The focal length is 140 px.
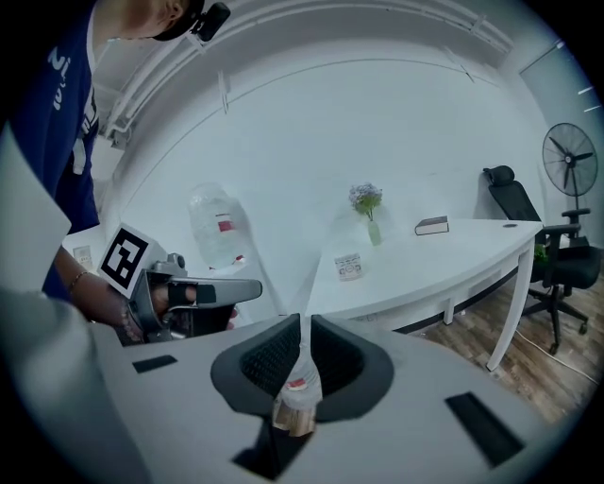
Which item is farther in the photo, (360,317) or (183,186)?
(183,186)

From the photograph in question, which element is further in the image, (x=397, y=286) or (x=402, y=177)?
(x=402, y=177)

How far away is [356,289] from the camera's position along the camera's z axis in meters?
0.341

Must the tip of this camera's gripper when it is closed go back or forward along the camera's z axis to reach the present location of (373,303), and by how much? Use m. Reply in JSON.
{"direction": "forward", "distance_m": 0.154}

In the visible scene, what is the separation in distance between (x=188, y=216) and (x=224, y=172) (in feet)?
1.724

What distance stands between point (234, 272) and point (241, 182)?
626 mm

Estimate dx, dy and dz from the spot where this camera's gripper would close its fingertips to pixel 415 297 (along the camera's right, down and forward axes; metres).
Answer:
(0.235, 0.059, 0.132)

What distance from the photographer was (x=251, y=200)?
92.5cm

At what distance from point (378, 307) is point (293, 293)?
2.589 feet

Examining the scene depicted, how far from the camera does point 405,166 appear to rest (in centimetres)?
73.5

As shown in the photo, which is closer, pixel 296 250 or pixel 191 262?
pixel 296 250

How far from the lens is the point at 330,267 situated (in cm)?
59.0

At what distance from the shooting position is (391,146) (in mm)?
731

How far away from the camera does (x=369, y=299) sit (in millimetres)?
280

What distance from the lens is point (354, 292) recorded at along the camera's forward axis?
330 mm

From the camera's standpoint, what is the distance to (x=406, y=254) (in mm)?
455

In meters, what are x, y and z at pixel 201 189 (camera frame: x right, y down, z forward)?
(-0.621, -0.320, 0.721)

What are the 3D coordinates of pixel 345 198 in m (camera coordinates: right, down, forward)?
(0.251, -0.265, 0.825)

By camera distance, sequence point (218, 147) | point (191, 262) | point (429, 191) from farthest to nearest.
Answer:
1. point (191, 262)
2. point (218, 147)
3. point (429, 191)

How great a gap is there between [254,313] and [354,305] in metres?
0.709

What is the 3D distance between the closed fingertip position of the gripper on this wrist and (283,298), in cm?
96.5

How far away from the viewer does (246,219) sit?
949mm

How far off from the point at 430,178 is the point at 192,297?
1.228 metres

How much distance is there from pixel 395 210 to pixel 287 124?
922 mm

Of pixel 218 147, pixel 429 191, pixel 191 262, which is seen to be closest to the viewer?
pixel 429 191

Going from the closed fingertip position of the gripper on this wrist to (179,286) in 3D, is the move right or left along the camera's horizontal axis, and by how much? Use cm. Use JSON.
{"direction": "left", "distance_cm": 13.8}

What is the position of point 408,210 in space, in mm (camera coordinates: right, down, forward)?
(652, -203, 770)
